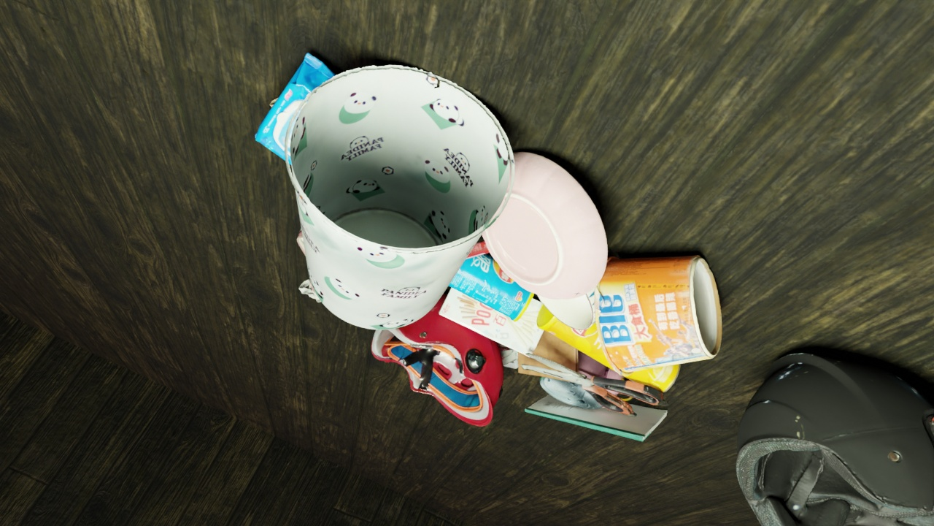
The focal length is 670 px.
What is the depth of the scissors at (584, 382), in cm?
101.5
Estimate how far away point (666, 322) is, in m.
0.754
